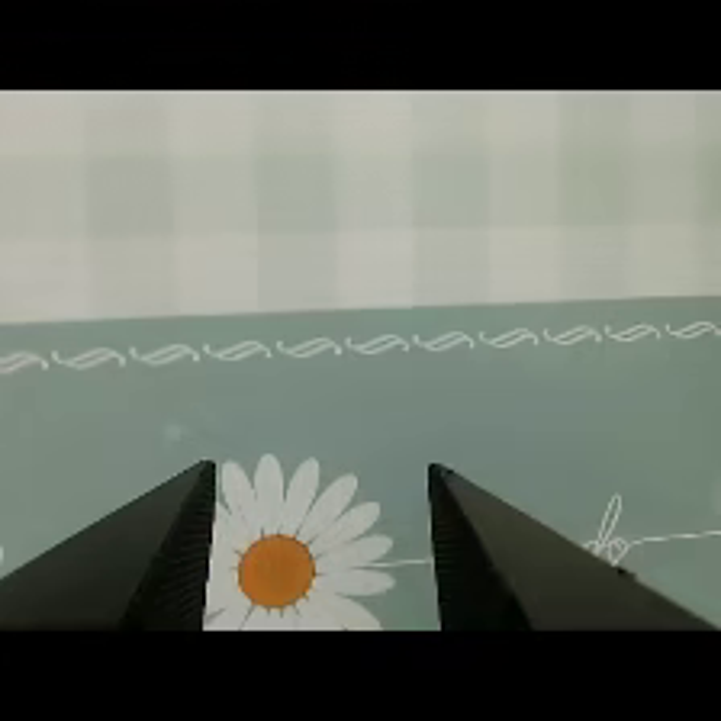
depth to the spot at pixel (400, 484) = 390 mm
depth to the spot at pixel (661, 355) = 411 mm
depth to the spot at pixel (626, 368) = 408 mm
